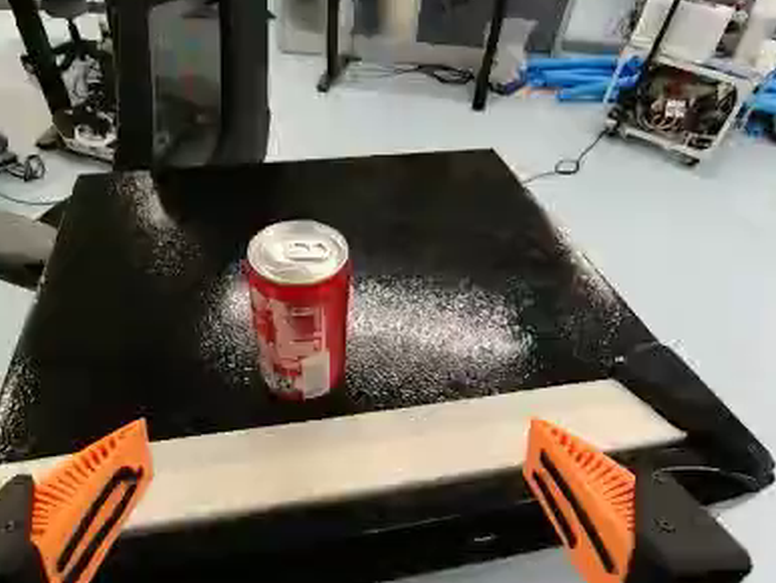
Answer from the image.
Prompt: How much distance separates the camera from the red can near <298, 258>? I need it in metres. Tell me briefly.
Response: Looking through the camera, the red can near <298, 258> is about 0.26 metres away.

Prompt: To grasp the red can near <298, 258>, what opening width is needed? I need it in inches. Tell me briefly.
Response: Edge to edge, the red can near <298, 258> spans 2 inches.

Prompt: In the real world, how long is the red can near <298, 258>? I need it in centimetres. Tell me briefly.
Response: The real-world length of the red can near <298, 258> comes to approximately 11 centimetres.

